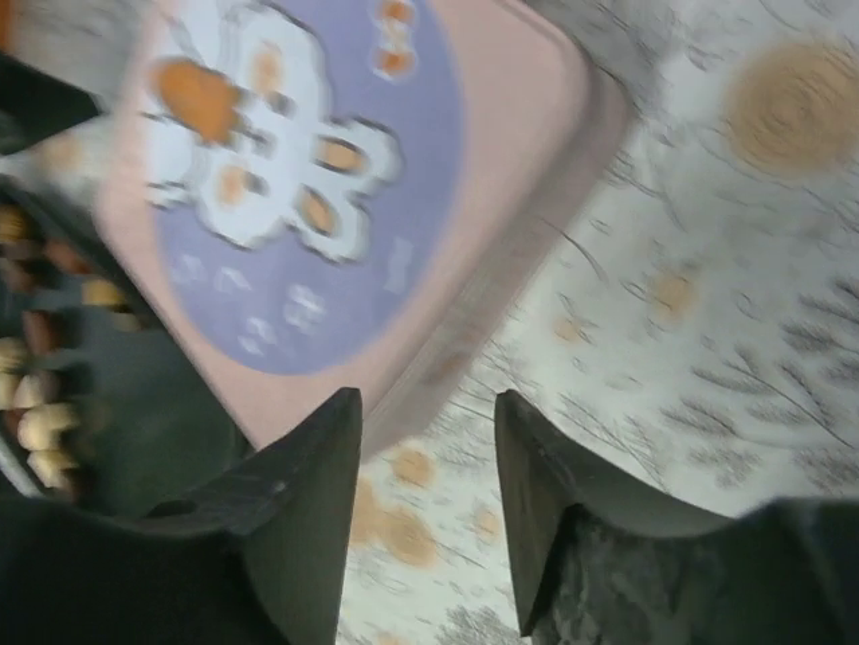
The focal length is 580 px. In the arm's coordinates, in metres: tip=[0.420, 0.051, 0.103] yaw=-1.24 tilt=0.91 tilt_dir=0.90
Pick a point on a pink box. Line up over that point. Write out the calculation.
Pink box: at (368, 144)
Where the gripper would land: (572, 345)
Gap right in the image ≈ -0.052 m
Gap up in the image ≈ 0.075 m
Image right, in the arm's axes = (cos(yaw), sin(yaw)) = (cos(-1.24), sin(-1.24)) = (0.325, -0.946)
Image up, in the arm's axes = (-sin(yaw), cos(yaw)) = (0.946, 0.325)
Move = gap right × image right + gap up × image up = -0.052 × (0.325, -0.946) + 0.075 × (0.946, 0.325) = (0.054, 0.074) m
Target = tip + move = (0.420, 0.051) + (0.054, 0.074) = (0.474, 0.125) m
Length of the move = √(0.054² + 0.074²) = 0.092 m
Lined up before moving (within 0.02 m)? 0.092 ≥ 0.02, so no
